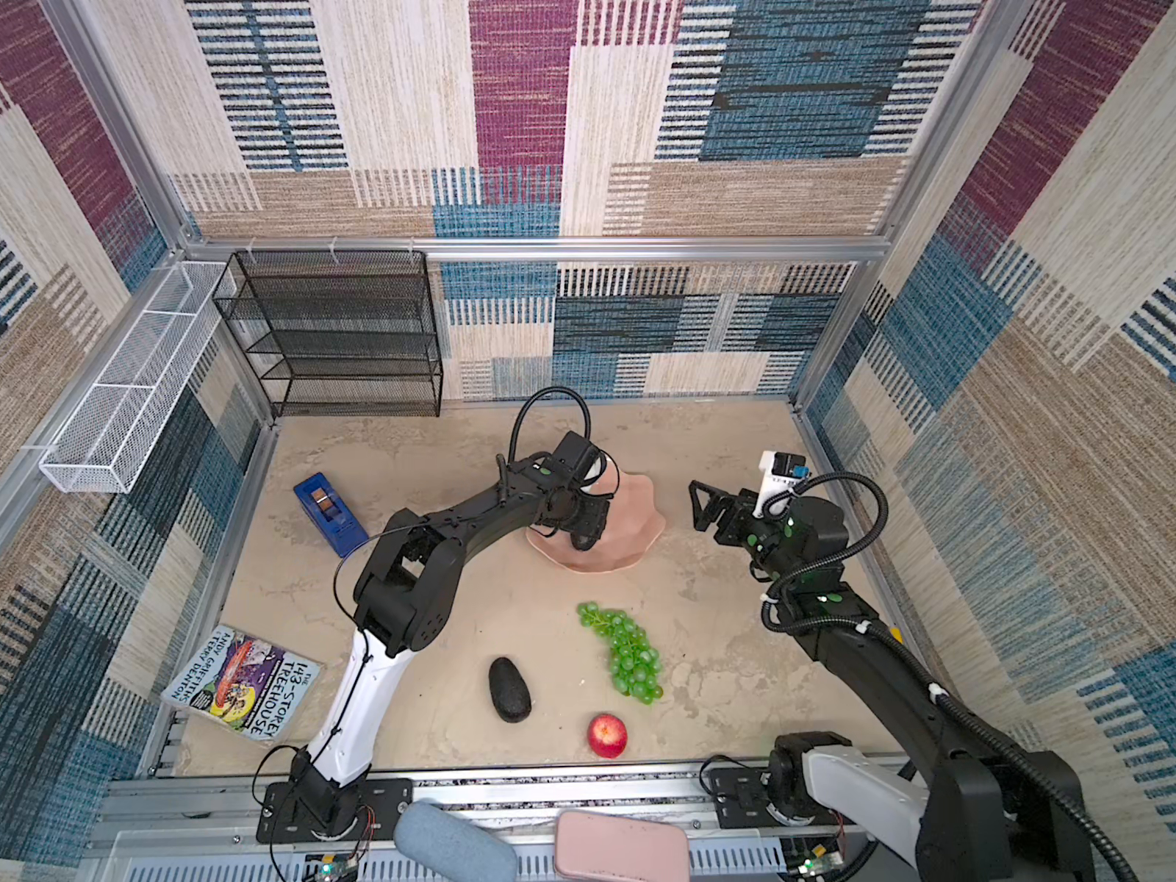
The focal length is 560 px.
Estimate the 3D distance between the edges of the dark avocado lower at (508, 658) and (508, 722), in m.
0.086
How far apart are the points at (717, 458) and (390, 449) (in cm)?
67.2
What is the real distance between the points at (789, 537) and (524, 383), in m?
0.706
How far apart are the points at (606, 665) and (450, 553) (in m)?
0.429
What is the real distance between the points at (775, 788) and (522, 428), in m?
0.585
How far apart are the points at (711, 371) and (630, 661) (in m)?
0.680
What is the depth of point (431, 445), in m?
1.167
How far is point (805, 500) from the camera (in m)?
0.664
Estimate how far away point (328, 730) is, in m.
0.633
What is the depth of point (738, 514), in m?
0.739
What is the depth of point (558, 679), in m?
0.862
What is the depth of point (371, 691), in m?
0.607
